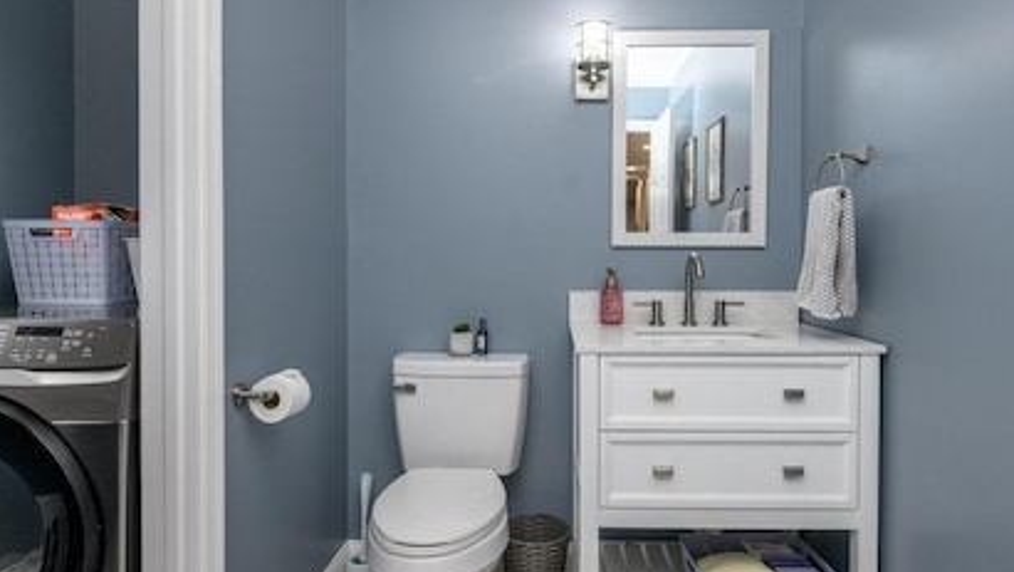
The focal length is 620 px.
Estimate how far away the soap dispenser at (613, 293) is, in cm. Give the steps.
Edges: (611, 267), (611, 326)
Physical span ~ 19.9 cm
Apparent span = 326 - 267 = 59 px
Distance from the camera = focal length * physical span / apparent span = 620 * 19.9 / 59 = 209.1 cm
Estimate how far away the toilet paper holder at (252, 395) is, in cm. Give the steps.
Edges: (231, 393), (280, 402)
Physical span ~ 11.0 cm
Apparent span = sqrt((280 - 231)**2 + (402 - 393)**2) = 50 px
Distance from the camera = focal length * physical span / apparent span = 620 * 11.0 / 50 = 136.4 cm
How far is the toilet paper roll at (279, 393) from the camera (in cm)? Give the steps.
Edges: (249, 410), (309, 382)
Physical span ~ 14.7 cm
Apparent span = sqrt((309 - 249)**2 + (410 - 382)**2) = 66 px
Distance from the camera = focal length * physical span / apparent span = 620 * 14.7 / 66 = 138.1 cm
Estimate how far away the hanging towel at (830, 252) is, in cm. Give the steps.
Edges: (827, 186), (827, 320)
Physical span ~ 34.7 cm
Apparent span = 320 - 186 = 134 px
Distance from the camera = focal length * physical span / apparent span = 620 * 34.7 / 134 = 160.6 cm
